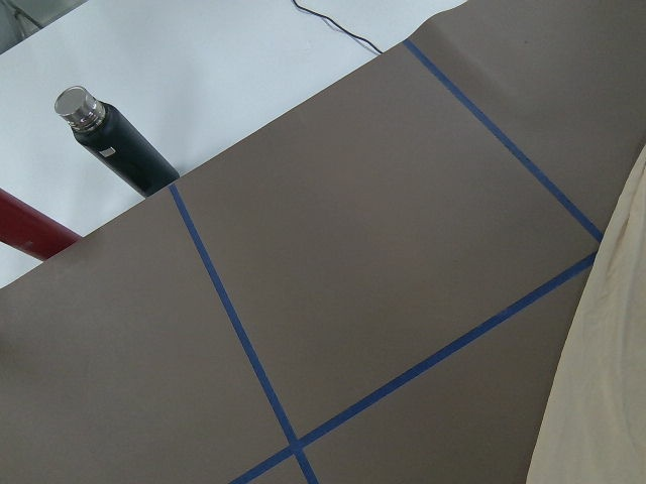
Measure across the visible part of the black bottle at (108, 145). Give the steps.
Real span ≈ 6.5 cm
Edges: (97, 157), (130, 124)
Span in the image = √((130 − 97)² + (157 − 124)²) = 47 px
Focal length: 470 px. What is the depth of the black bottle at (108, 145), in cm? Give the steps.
Depth = focal length × real span ÷ span in the image = 470 × 6.5 ÷ 47 = 65.0 cm
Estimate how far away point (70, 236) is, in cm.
70.9
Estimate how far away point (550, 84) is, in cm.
60.3
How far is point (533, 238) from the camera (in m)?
0.53
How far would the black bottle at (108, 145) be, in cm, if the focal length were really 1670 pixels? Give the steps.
Depth = focal length × real span ÷ span in the image = 1670 × 6.5 ÷ 47 = 231.0 cm
